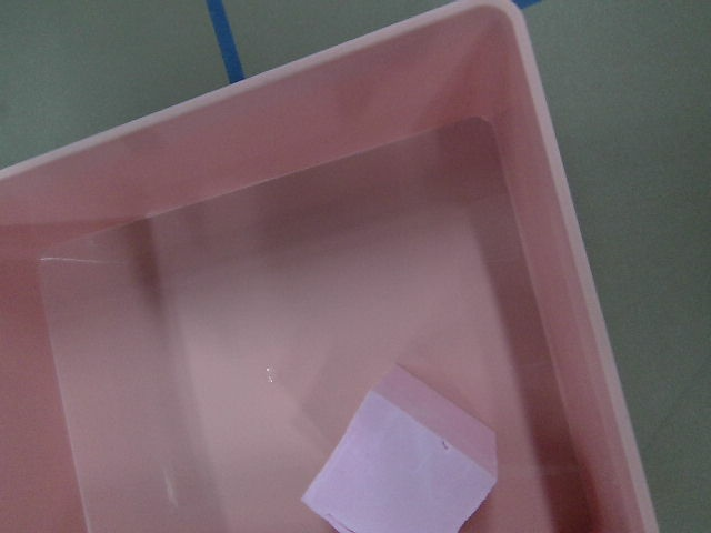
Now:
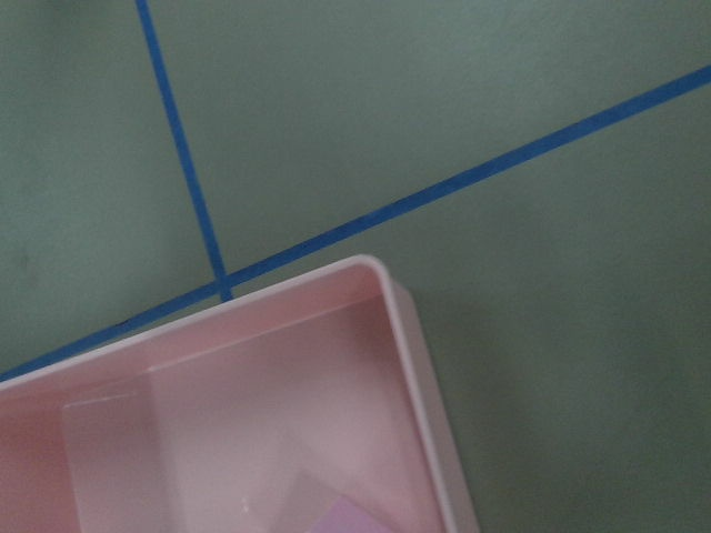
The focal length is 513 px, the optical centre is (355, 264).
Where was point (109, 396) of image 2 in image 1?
[98, 247]
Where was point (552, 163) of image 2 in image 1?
out of view
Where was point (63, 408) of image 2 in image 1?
[40, 262]
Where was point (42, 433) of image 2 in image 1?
[13, 288]
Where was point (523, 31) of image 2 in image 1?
out of view
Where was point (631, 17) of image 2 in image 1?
out of view
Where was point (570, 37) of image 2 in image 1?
out of view
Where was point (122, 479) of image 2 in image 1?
[114, 346]
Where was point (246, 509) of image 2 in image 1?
[271, 381]
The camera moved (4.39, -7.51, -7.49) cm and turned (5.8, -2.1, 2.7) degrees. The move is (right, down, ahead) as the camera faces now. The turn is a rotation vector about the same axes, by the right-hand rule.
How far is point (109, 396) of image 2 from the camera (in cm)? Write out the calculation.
Match in image 1: (98, 247)
Lens distortion: small
Corrected for the turn = (98, 247) rotated by (-5.8, 2.1, -2.7) degrees = (121, 310)
Parallax in y = 310 - 396 = -86 px
Pixels from centre = 310 - 264 = 46 px
Depth = (focal length * move down - pixels from centre * move ahead) / parallax = (513 * (-7.51) - 46 * (-7.49)) / (-86) = (-3852.63 - (-344.54)) / (-86) = -3508.09 / (-86) = 40.8 cm
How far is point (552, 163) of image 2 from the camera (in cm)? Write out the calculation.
Match in image 1: out of view, so can't triangulate
Estimated depth ~ 32.6 cm
